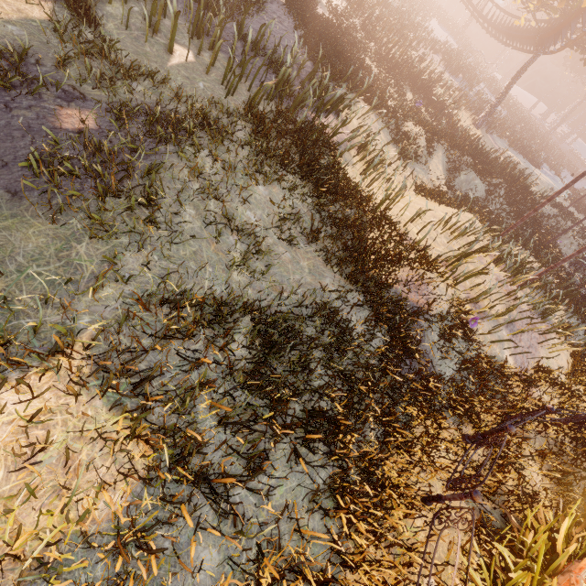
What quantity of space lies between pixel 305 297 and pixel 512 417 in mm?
6362

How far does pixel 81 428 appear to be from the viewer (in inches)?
101

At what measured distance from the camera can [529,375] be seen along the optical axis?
8.55 m

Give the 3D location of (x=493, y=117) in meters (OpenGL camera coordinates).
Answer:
(23.41, 20.52, -34.28)

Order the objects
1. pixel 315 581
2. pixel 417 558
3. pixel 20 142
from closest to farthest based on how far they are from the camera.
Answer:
pixel 315 581
pixel 20 142
pixel 417 558

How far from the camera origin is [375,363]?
645 cm

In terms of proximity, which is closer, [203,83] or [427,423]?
[427,423]

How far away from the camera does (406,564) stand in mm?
4395

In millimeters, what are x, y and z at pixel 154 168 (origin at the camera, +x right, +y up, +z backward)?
(-2404, 2166, -5078)

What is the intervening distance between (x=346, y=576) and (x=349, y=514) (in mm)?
725

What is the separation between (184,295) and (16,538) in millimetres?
2816

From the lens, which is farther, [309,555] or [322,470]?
[322,470]

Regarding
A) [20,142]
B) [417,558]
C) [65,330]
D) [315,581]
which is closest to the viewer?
[65,330]

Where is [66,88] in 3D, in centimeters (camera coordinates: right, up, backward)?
(-393, 355, -509)

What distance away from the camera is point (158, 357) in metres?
3.58

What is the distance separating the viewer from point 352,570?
3820 mm

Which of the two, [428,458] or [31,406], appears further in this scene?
[428,458]

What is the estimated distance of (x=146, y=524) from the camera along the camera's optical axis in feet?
8.89

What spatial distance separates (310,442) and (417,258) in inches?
224

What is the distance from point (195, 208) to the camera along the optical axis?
519 centimetres

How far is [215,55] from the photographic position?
7668 mm

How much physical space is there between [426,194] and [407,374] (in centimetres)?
1098

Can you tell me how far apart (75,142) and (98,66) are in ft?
8.02
